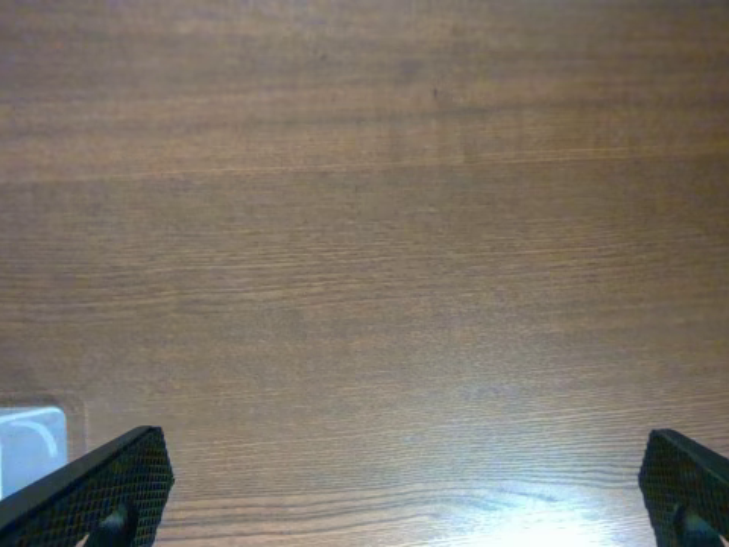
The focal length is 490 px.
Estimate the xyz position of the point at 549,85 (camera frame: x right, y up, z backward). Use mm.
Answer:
(157, 160, -407)

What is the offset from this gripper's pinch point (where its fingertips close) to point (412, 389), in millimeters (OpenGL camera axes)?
(31, -56, -287)

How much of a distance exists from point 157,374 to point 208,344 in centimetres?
4.2

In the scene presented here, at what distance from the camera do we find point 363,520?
0.372m

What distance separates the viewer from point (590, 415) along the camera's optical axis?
387 millimetres

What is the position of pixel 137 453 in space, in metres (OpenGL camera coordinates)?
(-0.039, -0.031, -0.088)

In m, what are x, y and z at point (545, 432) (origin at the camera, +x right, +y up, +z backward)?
(0.146, -0.127, -0.384)

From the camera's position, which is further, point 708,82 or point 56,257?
point 708,82

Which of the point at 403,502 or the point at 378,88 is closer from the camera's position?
the point at 403,502

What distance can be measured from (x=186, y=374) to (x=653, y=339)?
1.230 feet

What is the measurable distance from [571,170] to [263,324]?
281mm

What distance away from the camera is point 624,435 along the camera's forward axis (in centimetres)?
38.7

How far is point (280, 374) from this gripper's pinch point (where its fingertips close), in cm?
29.4

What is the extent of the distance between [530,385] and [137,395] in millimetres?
299

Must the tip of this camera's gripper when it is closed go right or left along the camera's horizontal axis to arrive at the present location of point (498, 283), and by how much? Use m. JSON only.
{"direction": "right", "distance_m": 0.102}

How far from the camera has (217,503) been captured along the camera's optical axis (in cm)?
36.8

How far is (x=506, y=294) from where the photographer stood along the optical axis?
39.1 centimetres

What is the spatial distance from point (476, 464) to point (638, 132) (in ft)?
1.021

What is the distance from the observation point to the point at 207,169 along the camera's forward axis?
0.387 metres

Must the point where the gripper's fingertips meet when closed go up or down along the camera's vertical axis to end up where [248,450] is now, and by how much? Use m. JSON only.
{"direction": "down", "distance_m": 0.097}

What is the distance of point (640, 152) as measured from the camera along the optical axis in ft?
1.336

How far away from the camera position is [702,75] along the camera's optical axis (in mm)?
416

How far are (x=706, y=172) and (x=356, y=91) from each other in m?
0.313

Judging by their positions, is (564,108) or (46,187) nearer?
(46,187)

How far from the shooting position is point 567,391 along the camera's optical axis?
0.388 m
